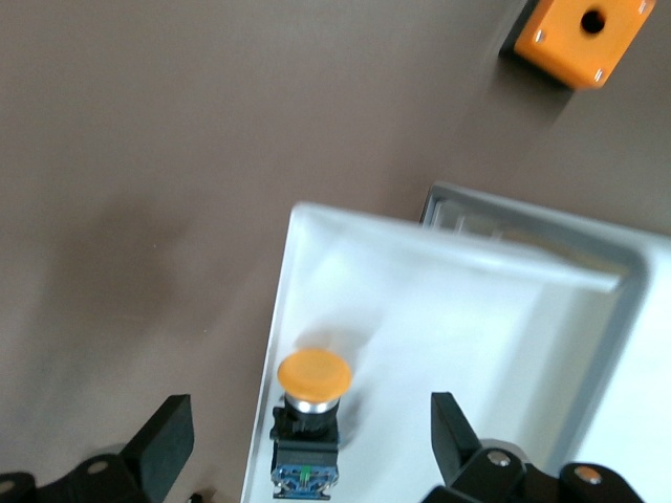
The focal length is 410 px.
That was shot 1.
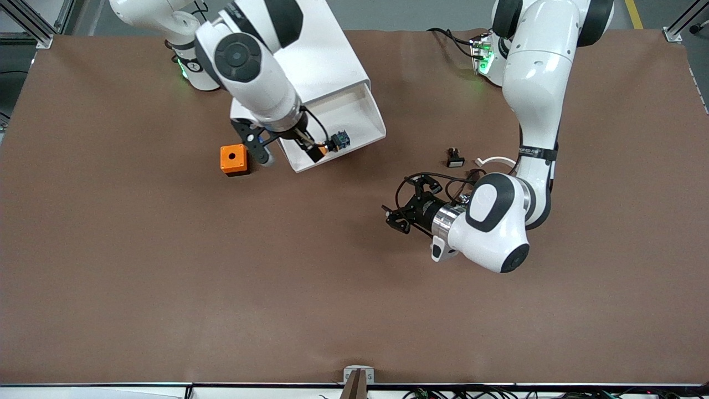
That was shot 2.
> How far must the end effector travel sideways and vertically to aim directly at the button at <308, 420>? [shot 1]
0.4 cm left / 2.9 cm down
